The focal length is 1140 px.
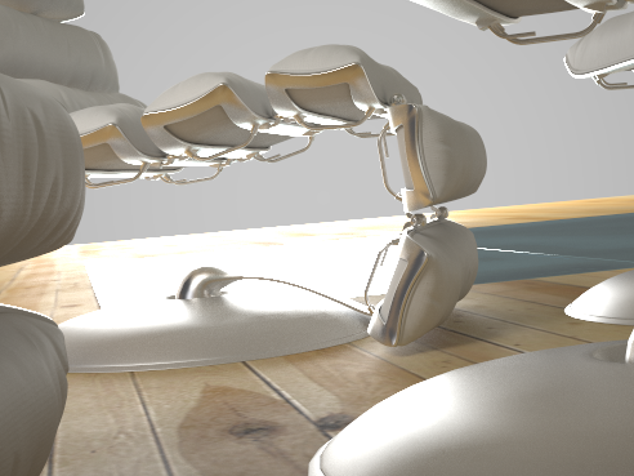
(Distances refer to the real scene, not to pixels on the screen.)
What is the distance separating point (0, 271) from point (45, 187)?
3861mm

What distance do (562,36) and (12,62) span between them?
866mm

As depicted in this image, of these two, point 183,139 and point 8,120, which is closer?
point 8,120

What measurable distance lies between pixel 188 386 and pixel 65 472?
38cm

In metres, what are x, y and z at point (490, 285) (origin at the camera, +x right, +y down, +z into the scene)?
(0.33, 0.09, 2.18)

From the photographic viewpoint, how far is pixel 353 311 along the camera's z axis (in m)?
1.66

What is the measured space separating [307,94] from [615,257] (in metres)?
1.39

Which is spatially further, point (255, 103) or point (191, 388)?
point (255, 103)

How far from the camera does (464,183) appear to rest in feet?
4.82

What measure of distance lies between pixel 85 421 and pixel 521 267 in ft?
5.09

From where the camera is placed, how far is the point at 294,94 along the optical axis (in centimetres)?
141

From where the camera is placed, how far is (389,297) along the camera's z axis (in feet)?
4.58

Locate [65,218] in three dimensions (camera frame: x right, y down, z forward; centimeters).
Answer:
(-16, -1, 74)

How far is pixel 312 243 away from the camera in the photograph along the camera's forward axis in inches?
180

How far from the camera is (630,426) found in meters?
0.70

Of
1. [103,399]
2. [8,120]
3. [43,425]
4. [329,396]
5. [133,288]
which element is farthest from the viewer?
[133,288]

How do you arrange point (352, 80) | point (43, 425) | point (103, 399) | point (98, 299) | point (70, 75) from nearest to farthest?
point (43, 425) < point (103, 399) < point (352, 80) < point (70, 75) < point (98, 299)

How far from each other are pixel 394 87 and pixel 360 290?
29.7 inches

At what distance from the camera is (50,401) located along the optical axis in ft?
2.42

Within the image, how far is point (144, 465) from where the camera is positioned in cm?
93

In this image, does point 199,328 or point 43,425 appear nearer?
point 43,425

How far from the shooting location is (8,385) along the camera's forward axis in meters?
0.68

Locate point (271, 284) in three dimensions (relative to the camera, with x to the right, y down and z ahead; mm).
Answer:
(-105, 105, 2646)
